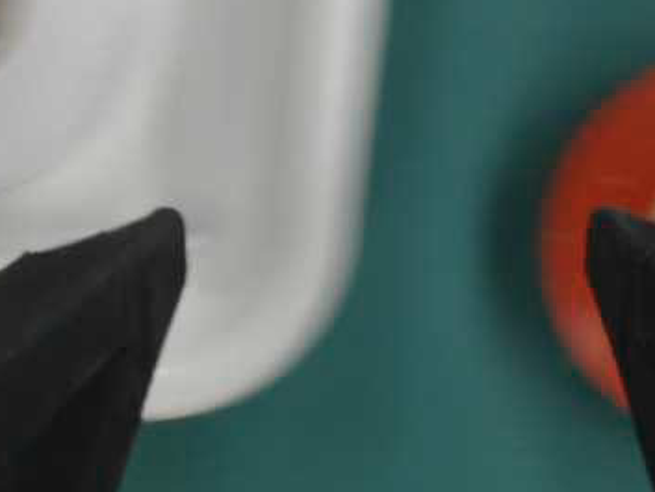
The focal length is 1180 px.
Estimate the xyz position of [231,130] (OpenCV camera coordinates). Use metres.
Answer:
(-0.019, -0.023, 0.234)

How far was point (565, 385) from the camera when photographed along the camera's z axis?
240 mm

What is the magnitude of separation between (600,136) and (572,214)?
0.015 m

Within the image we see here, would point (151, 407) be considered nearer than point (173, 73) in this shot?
Yes

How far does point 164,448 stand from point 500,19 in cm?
11.0

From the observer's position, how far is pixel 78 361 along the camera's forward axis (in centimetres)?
12.5

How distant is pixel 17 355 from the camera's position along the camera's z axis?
107 mm

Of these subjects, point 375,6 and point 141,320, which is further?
point 375,6

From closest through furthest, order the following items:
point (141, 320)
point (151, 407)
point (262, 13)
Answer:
point (141, 320) < point (151, 407) < point (262, 13)

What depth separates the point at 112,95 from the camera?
0.751ft

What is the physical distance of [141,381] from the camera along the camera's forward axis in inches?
5.92

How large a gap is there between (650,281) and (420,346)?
10.6cm

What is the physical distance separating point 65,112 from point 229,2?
3.9 cm

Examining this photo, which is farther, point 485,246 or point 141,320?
point 485,246

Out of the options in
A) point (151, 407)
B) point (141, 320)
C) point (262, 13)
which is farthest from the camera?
point (262, 13)

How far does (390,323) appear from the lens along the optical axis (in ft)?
0.787

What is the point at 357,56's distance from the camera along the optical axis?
193mm

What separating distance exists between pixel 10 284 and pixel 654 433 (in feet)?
0.247

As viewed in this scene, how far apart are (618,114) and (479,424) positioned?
2.72 inches

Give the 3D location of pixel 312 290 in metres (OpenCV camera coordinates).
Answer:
(-0.002, 0.007, 0.199)

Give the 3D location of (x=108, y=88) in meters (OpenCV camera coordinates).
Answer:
(-0.042, -0.030, 0.225)

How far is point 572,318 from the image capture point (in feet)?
0.732

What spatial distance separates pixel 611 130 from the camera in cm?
21.8
